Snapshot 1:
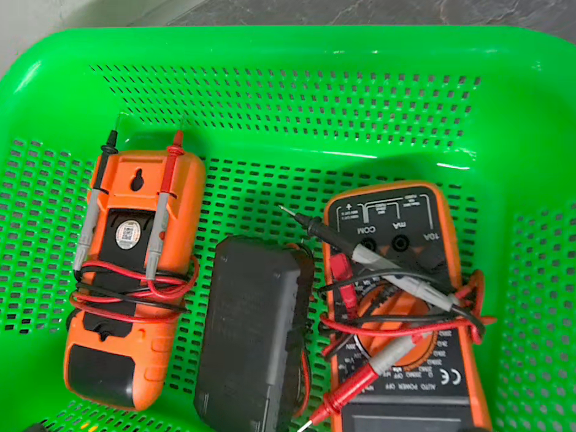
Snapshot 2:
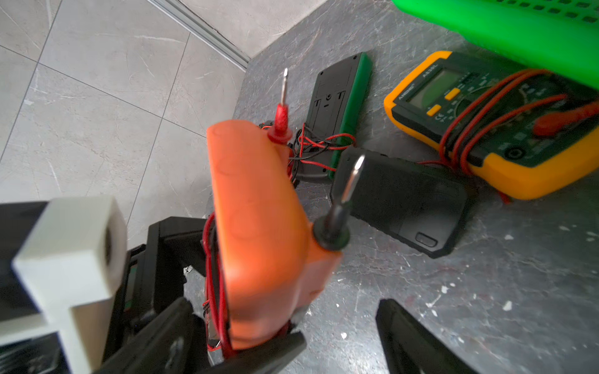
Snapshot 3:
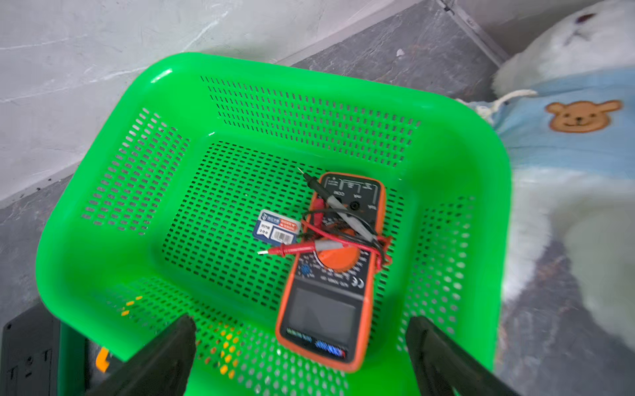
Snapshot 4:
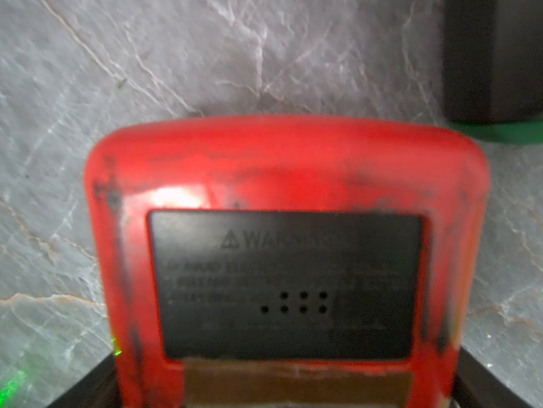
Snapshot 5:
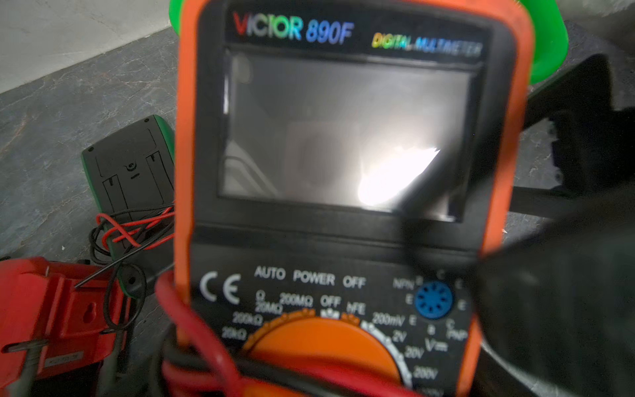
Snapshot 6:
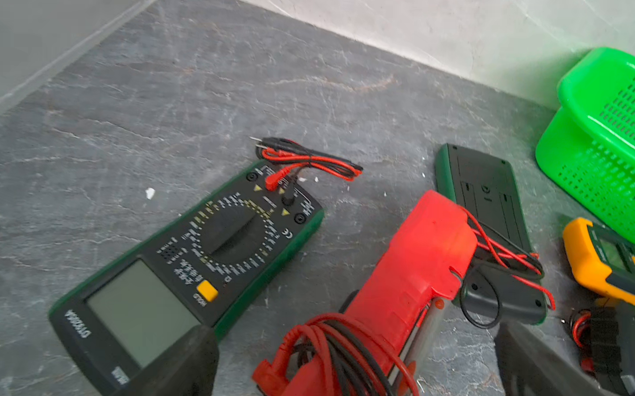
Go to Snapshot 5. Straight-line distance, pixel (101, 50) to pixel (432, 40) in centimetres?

49.8cm

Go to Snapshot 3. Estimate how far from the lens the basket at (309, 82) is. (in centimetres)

21.4cm

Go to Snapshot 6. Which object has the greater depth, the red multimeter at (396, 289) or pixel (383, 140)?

pixel (383, 140)

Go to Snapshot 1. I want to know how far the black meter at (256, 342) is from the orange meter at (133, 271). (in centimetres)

9.6cm

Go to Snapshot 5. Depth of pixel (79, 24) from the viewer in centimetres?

32.1cm

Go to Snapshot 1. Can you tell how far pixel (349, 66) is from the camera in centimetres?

21.9cm

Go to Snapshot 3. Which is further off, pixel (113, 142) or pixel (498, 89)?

pixel (498, 89)

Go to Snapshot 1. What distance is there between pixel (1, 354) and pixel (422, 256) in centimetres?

28.7cm

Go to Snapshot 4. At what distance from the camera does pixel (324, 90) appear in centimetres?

7.0cm

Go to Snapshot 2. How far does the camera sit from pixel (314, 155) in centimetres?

26.1cm

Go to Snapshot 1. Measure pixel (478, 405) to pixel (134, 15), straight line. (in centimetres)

38.2cm

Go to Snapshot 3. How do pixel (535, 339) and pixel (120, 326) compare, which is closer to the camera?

pixel (120, 326)

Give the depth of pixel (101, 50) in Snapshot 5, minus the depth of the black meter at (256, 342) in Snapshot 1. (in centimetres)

9.4cm

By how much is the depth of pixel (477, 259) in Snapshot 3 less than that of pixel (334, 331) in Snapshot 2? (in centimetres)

8.3cm

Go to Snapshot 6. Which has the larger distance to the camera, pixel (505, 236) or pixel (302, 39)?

pixel (302, 39)

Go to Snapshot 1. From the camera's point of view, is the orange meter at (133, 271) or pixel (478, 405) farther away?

the orange meter at (133, 271)

